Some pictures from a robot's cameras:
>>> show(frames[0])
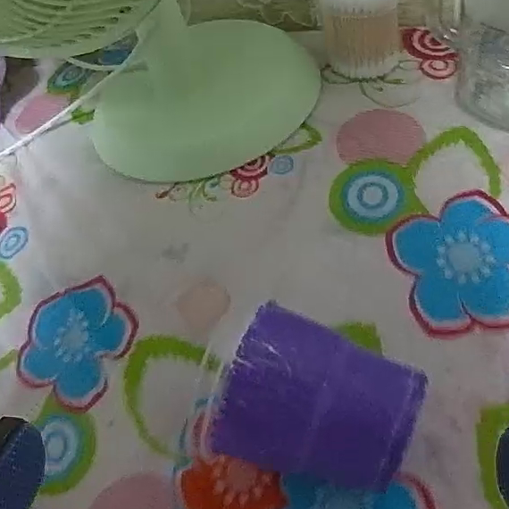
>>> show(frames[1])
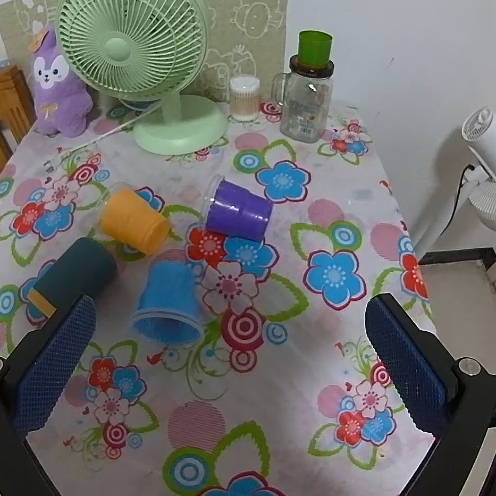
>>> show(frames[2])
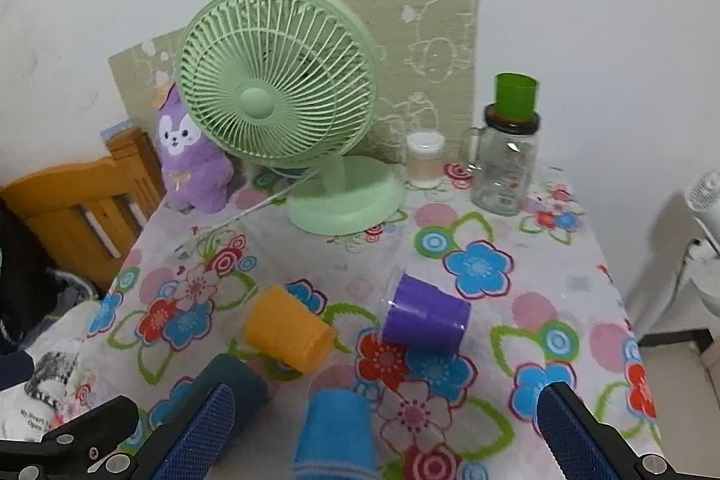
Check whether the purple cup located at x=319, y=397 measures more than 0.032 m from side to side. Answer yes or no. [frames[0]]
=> yes
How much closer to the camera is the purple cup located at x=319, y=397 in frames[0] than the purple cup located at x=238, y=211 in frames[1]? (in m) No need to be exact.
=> 0.19 m
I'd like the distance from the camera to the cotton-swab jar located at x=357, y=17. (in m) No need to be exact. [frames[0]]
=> 0.34 m
